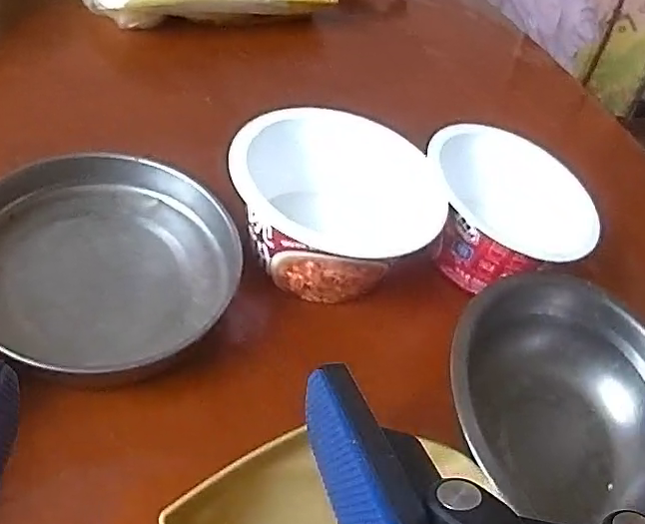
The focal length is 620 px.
Prompt: is the spot at (145, 44) nearer to camera compared to the spot at (65, 468)
Response: No

Prompt: How far does the camera sit from the spot at (450, 214)?
Response: Approximately 319mm.

Prompt: What's the camera's distance to the spot at (279, 428)?
Response: Roughly 258mm from the viewpoint.

Prompt: distance camera the spot at (403, 174)
Response: Maybe 327mm.

Prompt: Range to the spot at (14, 314)?
Response: 255mm or so.

Prompt: For this image, determine the depth of the spot at (52, 326).
Response: The depth is 258mm.

